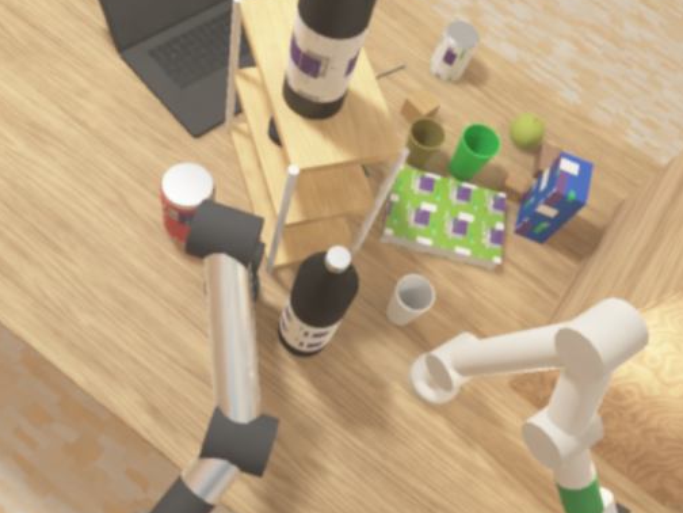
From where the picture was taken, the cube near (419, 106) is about 1.28 m away.
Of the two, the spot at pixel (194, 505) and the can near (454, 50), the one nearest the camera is the spot at pixel (194, 505).
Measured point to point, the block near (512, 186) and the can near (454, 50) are 0.30 m apart.
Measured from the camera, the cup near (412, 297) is 1.13 m away.
